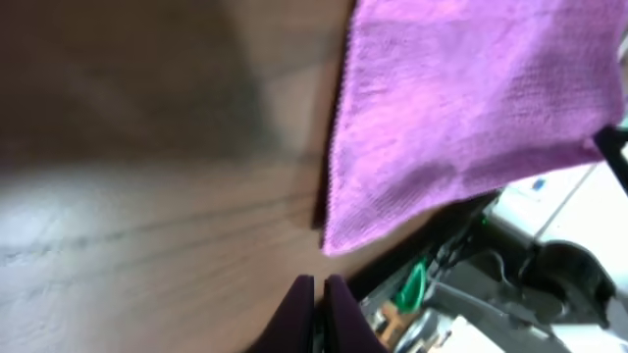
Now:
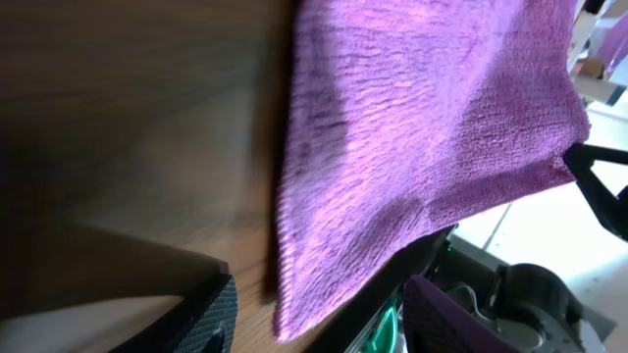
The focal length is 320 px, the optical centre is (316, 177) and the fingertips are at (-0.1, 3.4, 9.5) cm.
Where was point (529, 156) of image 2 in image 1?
[560, 135]
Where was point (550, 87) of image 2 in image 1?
[594, 69]
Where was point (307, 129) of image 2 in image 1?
[354, 94]
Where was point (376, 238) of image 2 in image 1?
[406, 191]
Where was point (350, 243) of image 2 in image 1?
[383, 192]
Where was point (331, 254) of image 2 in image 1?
[366, 196]
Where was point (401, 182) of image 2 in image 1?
[436, 149]
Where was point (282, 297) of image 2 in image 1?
[327, 220]
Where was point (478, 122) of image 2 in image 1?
[516, 99]
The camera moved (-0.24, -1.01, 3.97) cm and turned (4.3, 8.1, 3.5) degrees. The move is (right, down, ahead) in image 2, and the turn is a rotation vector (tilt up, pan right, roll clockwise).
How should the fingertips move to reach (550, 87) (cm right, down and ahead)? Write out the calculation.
In image 1: (594, 69)
Lens distortion: small
Without the rotation = (594, 69) rotated by (-4.3, -8.1, -3.5) degrees = (513, 91)
Parallax in x = 513 - 550 = -37 px
Pixels from centre = 513 - 316 = 197 px
Depth = (focal length · move right - pixels from centre · move ahead) / parallax = (320 · (-0.24) - 197 · 3.97) / (-37) = (-76.8 - 782.09) / (-37) = -858.89 / (-37) = 23.2 cm
Right of the camera ≈ 17.3 cm
Down from the camera ≈ -6.6 cm
Offset = (right, down, depth) - fingertips = (17.3, -6.6, 23.2) - (-0.1, 3.4, 9.5) = (17.4, -10.0, 13.7) cm
Between the fingers? no
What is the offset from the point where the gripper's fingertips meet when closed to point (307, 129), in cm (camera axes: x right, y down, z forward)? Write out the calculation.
In image 1: (354, 94)
Lens distortion: small
Without the rotation = (354, 94) rotated by (-4.3, -8.1, -3.5) degrees = (304, 119)
Parallax in y = 119 - 129 = -10 px
Pixels from centre = 119 - 177 = -58 px
Depth = (focal length · move down - pixels from centre · move ahead) / parallax = (320 · (-1.01) - (-58) · 3.97) / (-10) = (-323.2 - (-230.26)) / (-10) = -92.94 / (-10) = 9.3 cm
Right of the camera = (x - centre x) · depth / focal length = (307 - 316) · 9.3 / 320 = -0.3 cm
Down from the camera = (y - centre y) · depth / focal length = (129 - 177) · 9.3 / 320 = -1.4 cm
Offset = (right, down, depth) - fingertips = (-0.3, -1.4, 9.3) - (-0.1, 3.4, 9.5) = (-0.2, -4.8, -0.2) cm
Between the fingers? no
